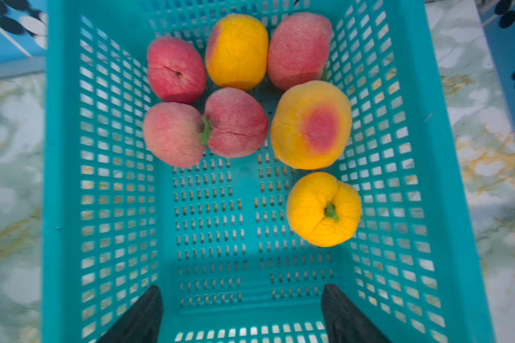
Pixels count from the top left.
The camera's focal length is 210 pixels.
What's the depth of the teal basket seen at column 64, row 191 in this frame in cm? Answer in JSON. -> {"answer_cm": 13.6}
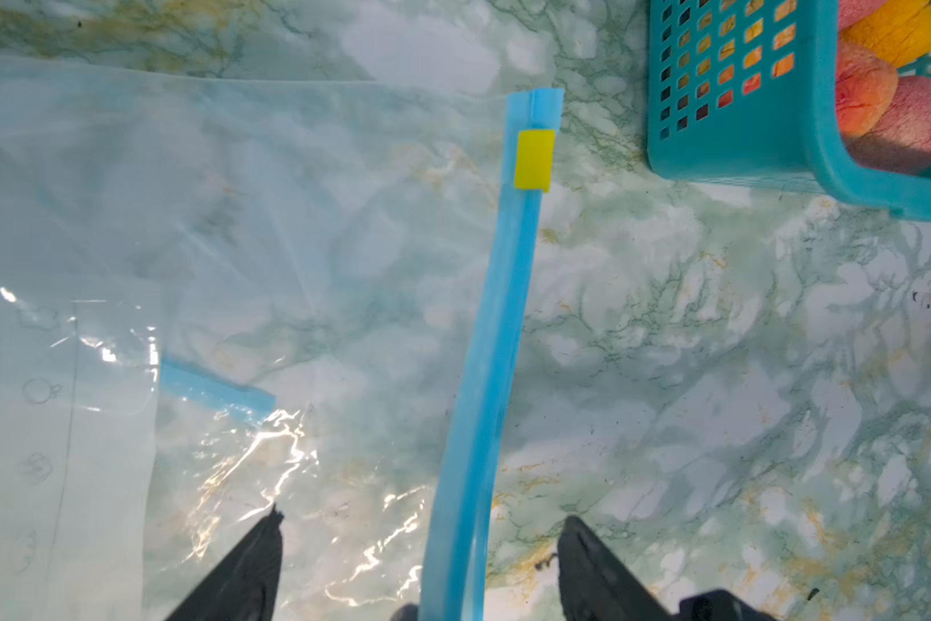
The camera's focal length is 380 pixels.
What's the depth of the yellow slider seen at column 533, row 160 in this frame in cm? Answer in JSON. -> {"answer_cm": 10.6}
